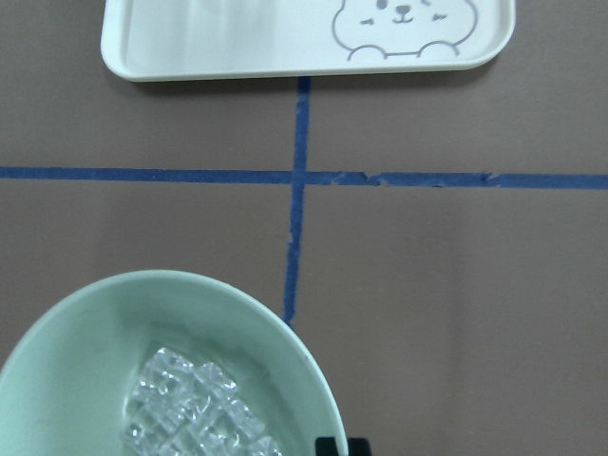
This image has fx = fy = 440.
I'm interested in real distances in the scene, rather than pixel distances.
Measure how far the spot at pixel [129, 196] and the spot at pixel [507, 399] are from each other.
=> 305 mm
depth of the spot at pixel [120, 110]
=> 355 mm
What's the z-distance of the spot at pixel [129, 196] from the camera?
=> 343 mm
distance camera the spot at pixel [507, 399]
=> 280 mm
